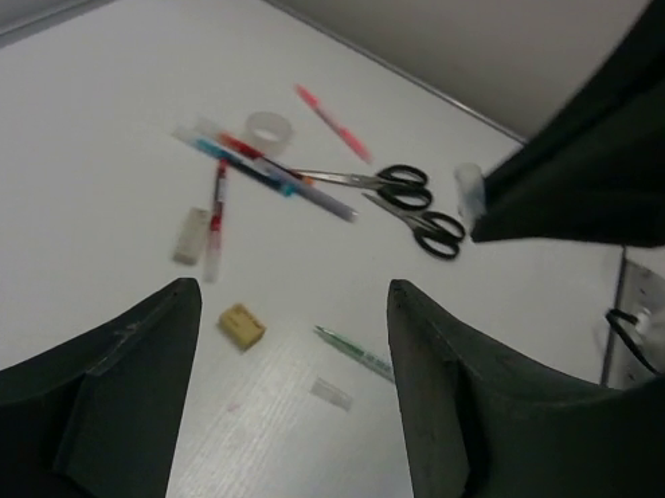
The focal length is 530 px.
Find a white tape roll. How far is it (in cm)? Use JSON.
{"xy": [268, 133], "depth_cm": 57.8}
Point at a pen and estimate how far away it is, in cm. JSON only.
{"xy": [309, 98], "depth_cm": 63.8}
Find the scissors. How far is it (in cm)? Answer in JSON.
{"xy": [402, 183], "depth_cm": 57.7}
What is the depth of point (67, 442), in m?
0.07
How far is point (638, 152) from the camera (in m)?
0.18
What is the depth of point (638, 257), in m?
0.58
